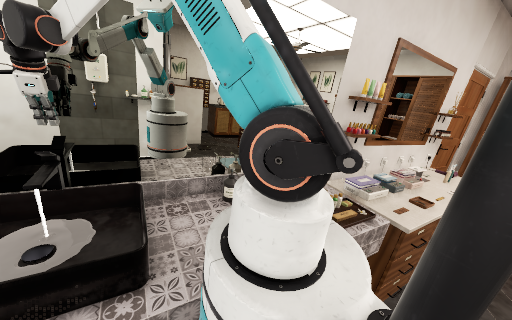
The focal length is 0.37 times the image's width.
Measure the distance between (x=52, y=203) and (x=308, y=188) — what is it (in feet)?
3.051

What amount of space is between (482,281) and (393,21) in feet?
5.869

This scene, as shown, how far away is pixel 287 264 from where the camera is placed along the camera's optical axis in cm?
27.3

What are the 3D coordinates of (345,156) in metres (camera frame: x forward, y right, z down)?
(0.200, 0.089, -0.003)

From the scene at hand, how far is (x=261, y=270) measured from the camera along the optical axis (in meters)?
0.281

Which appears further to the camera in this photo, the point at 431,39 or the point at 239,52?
the point at 431,39

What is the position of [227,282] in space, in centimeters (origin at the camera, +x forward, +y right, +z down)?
(27.5, -3.9, 16.7)

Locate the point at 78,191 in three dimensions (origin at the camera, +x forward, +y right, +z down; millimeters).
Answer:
(747, -657, 117)

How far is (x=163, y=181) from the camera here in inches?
38.15

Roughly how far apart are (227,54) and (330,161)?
0.186m

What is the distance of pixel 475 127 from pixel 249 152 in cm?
443.1

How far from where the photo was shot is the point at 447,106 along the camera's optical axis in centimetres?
231.8

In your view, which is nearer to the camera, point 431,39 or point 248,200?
point 248,200

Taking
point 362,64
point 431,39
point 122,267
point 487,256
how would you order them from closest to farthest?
point 487,256 → point 122,267 → point 362,64 → point 431,39

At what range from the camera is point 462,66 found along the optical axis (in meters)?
2.154

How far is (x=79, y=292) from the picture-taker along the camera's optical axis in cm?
48.1

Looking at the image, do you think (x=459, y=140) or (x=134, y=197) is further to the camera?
(x=459, y=140)

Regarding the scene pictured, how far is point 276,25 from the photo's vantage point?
0.194 m

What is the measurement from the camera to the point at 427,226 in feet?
4.382

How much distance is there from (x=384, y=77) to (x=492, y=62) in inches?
89.62

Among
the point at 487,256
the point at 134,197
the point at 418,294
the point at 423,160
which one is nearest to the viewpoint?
the point at 487,256

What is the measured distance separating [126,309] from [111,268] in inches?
4.55

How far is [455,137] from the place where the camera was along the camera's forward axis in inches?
113.99
